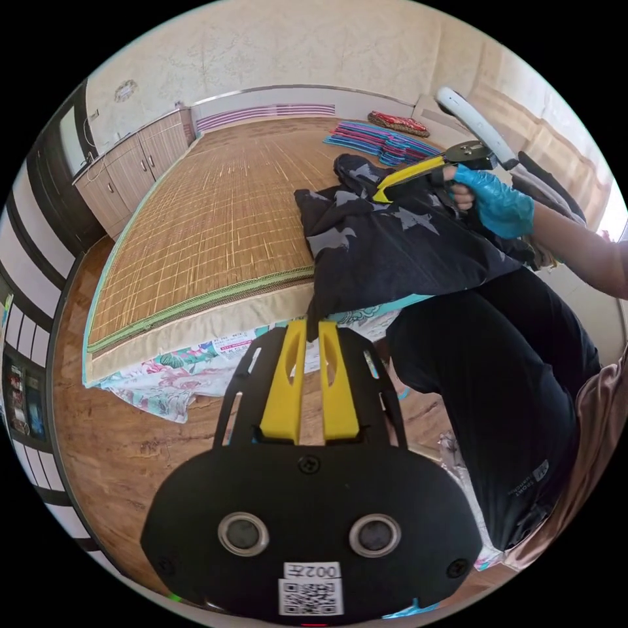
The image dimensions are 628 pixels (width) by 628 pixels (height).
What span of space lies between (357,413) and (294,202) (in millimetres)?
346

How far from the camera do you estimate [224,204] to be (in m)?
0.30

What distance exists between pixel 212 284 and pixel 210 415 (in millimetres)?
685

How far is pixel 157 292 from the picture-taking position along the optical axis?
0.668ft

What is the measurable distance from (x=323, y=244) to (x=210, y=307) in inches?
6.10

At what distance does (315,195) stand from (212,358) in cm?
29.5

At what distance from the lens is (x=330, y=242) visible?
0.708ft

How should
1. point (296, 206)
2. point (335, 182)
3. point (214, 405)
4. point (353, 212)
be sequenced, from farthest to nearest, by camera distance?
point (214, 405) → point (335, 182) → point (296, 206) → point (353, 212)

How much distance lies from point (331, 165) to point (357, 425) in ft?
1.90

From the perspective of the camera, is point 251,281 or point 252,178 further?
point 252,178

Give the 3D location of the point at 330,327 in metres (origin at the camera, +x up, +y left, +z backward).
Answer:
(-0.005, -0.008, -0.112)

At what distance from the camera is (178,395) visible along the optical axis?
375 millimetres

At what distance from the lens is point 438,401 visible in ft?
2.30

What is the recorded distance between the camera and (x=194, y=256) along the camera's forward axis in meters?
0.23

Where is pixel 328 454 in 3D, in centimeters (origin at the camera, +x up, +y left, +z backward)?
(-4.2, -0.4, -4.8)

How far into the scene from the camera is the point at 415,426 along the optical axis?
65.6cm

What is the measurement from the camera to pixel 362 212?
0.781 ft

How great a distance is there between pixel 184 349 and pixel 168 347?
2.2 cm

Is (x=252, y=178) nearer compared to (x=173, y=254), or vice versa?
(x=173, y=254)

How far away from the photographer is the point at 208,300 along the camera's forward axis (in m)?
0.20

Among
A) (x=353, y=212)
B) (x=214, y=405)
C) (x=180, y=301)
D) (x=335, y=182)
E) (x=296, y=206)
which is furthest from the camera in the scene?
(x=214, y=405)

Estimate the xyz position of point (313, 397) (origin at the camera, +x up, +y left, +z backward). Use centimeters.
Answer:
(-30.5, 1.6, -68.8)

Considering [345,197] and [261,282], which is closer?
[261,282]
